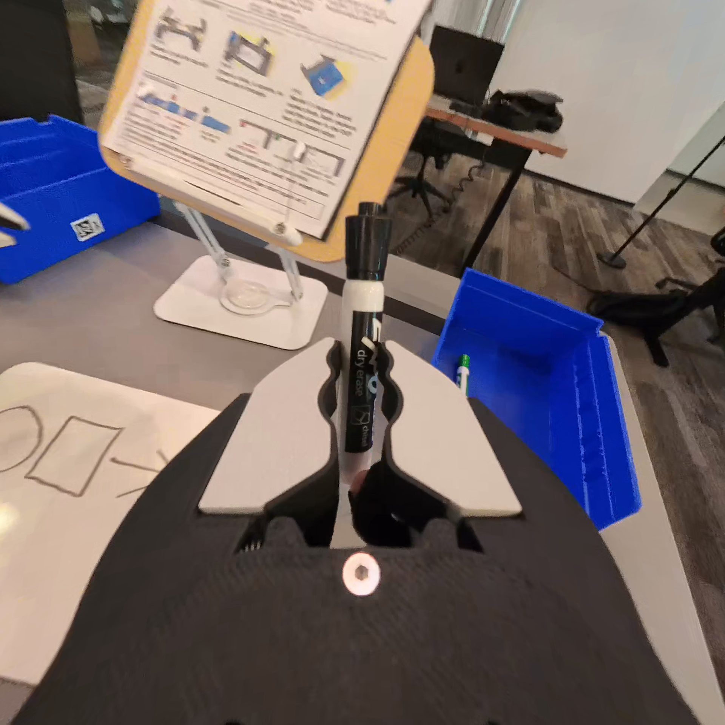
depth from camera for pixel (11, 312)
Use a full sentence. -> In this image, the depth of pixel (11, 312) is roughly 391 mm.
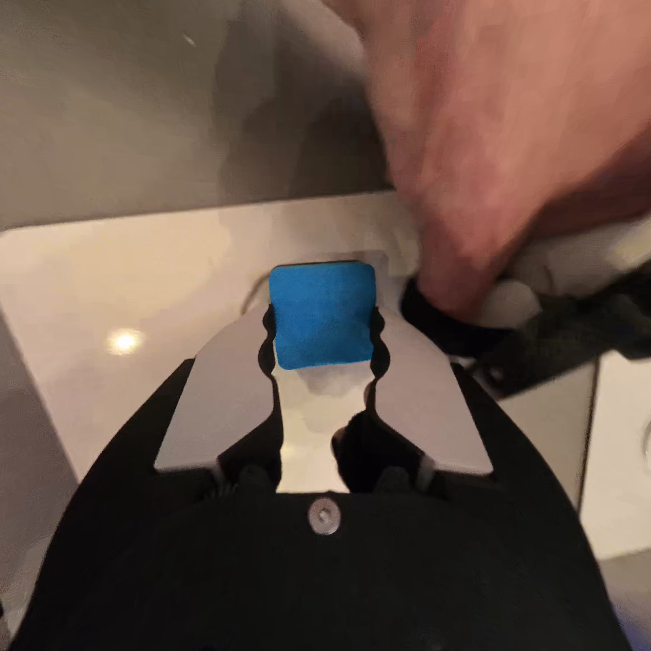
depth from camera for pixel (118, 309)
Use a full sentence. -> In this image, the depth of pixel (118, 309) is roughly 141 mm.
